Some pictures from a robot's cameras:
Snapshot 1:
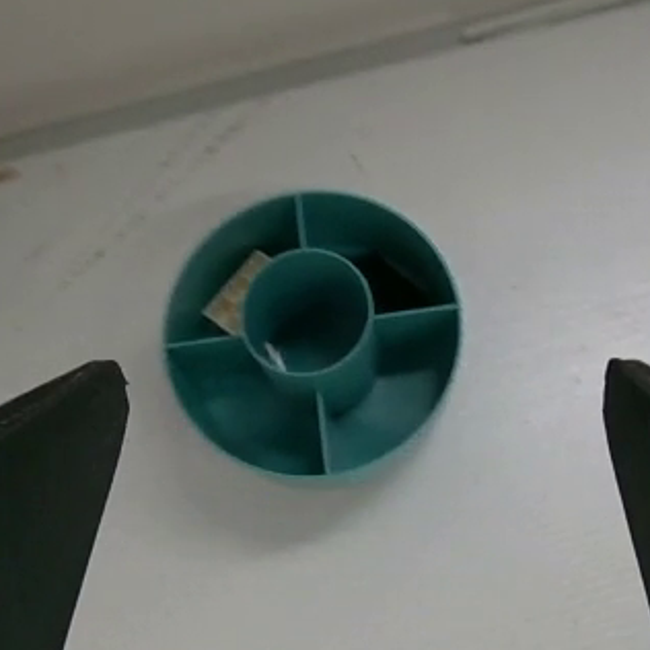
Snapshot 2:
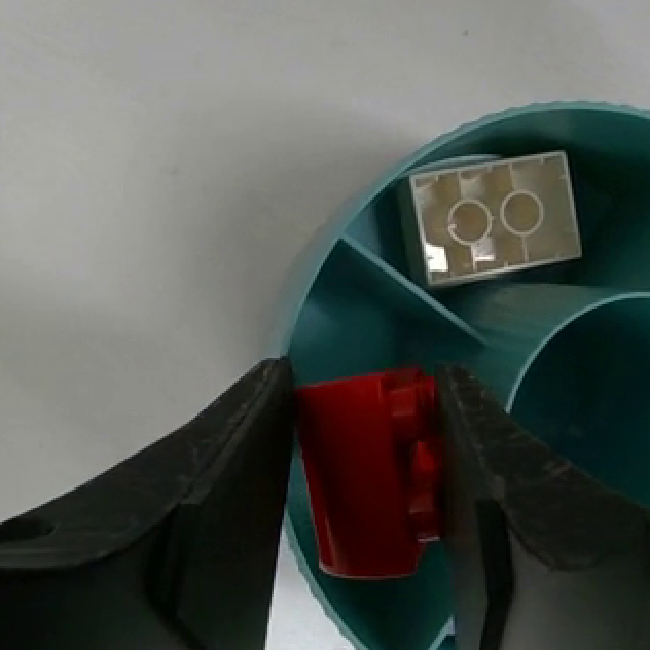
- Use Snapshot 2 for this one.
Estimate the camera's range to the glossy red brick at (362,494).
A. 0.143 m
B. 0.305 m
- A. 0.143 m
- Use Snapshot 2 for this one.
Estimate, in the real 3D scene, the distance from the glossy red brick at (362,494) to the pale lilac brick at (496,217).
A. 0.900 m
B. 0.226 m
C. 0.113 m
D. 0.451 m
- C. 0.113 m
